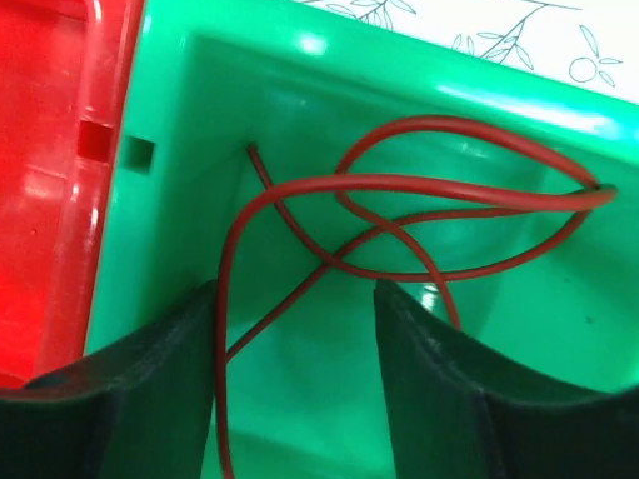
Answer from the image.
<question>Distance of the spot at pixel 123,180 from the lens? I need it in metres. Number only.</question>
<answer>0.094</answer>
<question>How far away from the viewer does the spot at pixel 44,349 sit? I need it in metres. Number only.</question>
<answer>0.106</answer>
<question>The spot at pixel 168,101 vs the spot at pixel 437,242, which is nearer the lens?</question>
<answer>spot at pixel 168,101</answer>
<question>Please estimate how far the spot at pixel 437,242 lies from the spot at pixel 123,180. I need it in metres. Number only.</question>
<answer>0.110</answer>
